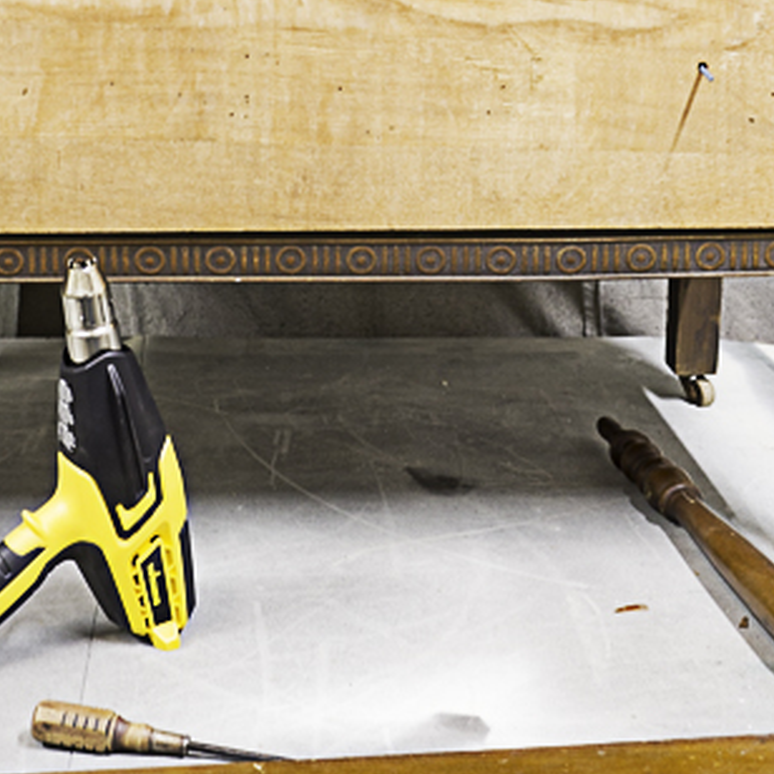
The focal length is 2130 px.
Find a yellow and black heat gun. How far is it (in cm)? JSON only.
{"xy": [81, 511], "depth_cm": 154.7}
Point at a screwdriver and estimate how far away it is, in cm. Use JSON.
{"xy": [124, 735], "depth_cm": 143.9}
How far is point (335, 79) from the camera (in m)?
1.58
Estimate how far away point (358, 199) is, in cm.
160.3
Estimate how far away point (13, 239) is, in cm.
161.0
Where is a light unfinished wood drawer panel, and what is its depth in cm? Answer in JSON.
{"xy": [250, 84], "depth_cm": 158.1}
